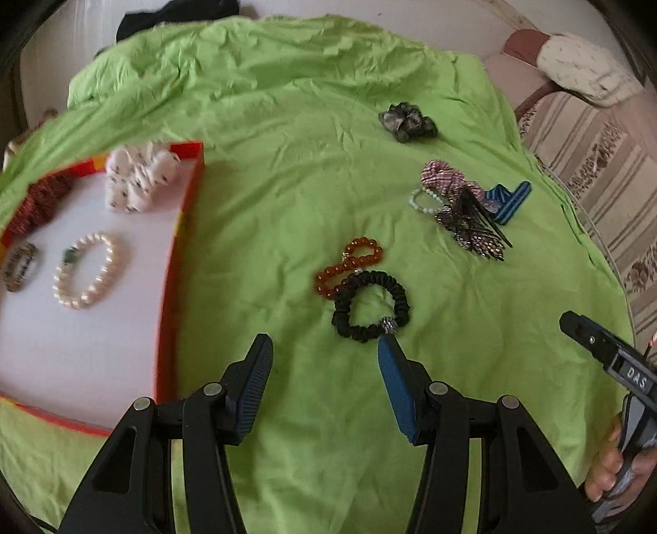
Question: Which is nearer to the camera, would you say: the spot at x=404, y=156 or the spot at x=270, y=211? Tell me briefly.
Answer: The spot at x=270, y=211 is closer.

Question: Tell me which of the spot at x=465, y=153 and the spot at x=519, y=334 is more distant from the lens. Tell me briefly.
Answer: the spot at x=465, y=153

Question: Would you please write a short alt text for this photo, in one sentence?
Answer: Scrunchies and beaded bracelets lie on a green sheet and in a shallow container in front of black robot grippers.

Question: Looking at this photo, what's the depth of the white scrunchie located at x=140, y=177? Tell me briefly.
Answer: Approximately 16.0 cm.

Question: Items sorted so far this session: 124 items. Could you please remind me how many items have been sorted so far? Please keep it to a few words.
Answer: 124 items

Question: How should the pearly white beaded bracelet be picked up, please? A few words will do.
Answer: Gently, without stretching it

Question: Is it the red-rimmed white tray located at x=166, y=288 or the black scrunchie located at x=370, y=306 that's closer to the camera? Tell me briefly.
Answer: The red-rimmed white tray is closest.

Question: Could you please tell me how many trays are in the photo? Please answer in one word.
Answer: One

